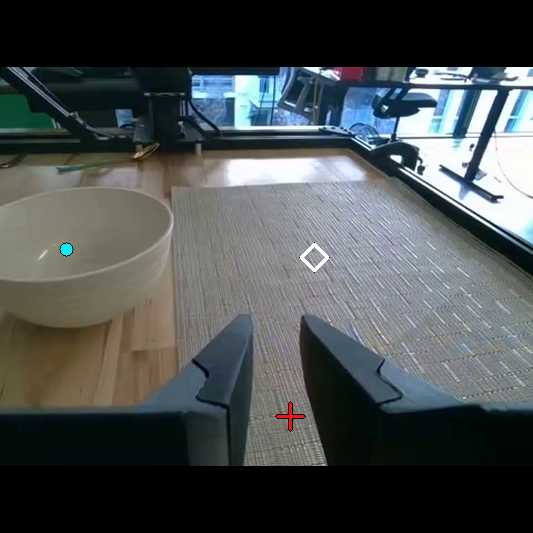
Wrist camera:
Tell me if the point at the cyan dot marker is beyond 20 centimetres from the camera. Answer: yes
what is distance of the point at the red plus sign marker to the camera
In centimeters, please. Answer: 22.7 centimetres
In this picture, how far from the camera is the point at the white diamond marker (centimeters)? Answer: 39.2 centimetres
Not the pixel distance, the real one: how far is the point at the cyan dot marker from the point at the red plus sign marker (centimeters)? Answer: 24.6 centimetres
